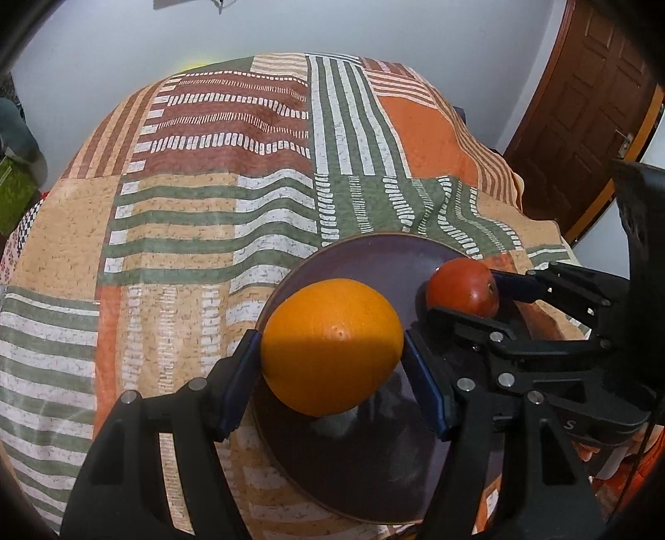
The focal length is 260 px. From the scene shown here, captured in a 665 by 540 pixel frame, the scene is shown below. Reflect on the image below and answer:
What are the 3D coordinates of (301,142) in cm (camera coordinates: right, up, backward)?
(-3.4, 13.6, -25.1)

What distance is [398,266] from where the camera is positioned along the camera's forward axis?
6.97 inches

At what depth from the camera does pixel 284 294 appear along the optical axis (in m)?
0.15

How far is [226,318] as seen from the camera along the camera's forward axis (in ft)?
0.50

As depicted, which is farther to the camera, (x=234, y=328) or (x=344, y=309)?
(x=234, y=328)

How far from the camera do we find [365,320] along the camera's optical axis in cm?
9.5

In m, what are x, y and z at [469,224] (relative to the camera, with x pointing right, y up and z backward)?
(0.147, 0.048, -0.245)

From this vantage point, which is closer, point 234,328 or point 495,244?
point 234,328

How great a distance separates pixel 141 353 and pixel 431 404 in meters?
0.17

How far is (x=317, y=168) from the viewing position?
24.1 cm

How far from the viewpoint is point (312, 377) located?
87 millimetres

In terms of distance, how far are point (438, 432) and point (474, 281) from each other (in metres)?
0.10

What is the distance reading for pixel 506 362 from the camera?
0.292 feet

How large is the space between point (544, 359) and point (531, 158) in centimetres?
212.6

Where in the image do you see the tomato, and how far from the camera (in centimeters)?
(464, 290), 13.5 centimeters

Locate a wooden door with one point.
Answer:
(589,104)

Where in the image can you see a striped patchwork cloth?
(207, 207)

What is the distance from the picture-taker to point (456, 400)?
69 mm

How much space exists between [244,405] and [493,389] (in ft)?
0.32

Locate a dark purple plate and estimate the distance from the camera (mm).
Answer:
(374, 477), 103 mm

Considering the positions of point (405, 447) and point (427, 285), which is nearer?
point (405, 447)
